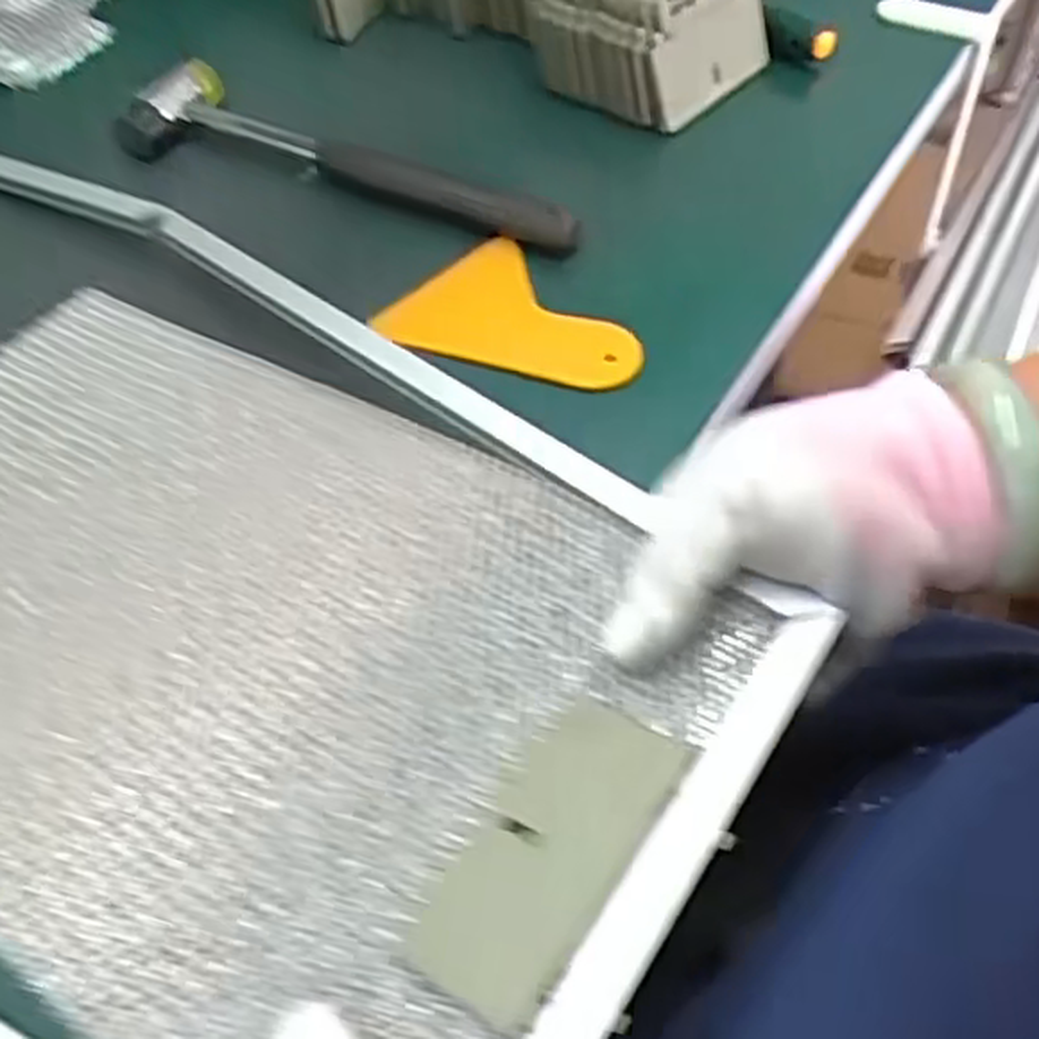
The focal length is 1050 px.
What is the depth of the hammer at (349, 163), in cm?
49.5
